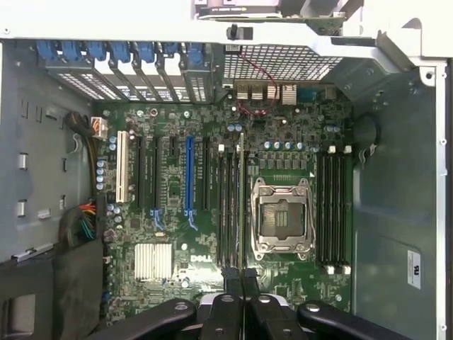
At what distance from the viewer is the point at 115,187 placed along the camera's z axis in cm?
34.4

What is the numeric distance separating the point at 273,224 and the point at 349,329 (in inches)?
10.50

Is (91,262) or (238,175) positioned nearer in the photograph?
(91,262)

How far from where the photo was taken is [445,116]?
0.207 metres

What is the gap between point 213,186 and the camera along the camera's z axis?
348 millimetres

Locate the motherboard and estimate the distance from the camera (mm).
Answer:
(176, 213), 346 mm

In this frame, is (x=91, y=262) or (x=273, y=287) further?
(x=273, y=287)

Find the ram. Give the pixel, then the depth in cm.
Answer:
[241, 199], 34.6 cm

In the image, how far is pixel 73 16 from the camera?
0.198m

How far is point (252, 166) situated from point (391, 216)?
0.160 m

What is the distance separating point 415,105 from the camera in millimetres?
233

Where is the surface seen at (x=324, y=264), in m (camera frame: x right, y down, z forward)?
(0.122, 0.112, 0.344)

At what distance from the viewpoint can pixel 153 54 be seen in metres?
0.233

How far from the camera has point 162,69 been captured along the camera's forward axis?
0.245 m

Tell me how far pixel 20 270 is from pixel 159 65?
19.7 centimetres

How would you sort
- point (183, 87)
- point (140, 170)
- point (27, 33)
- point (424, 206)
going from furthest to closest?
point (140, 170)
point (183, 87)
point (424, 206)
point (27, 33)

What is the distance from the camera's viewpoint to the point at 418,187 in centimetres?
22.8

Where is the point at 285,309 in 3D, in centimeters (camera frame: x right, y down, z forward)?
(2.1, 4.7, 9.6)

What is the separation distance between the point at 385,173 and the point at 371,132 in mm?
53
